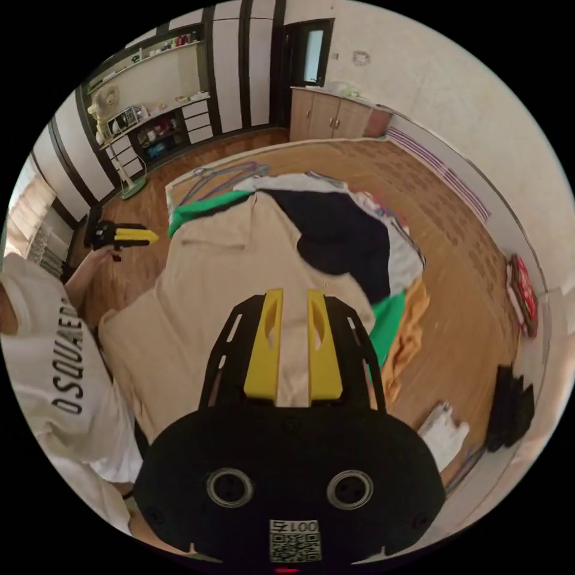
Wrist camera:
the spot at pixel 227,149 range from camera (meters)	1.69
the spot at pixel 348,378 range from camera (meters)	0.06
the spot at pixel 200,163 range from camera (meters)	1.54
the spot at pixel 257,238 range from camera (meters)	0.39
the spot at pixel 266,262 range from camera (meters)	0.37
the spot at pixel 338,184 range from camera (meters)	0.53
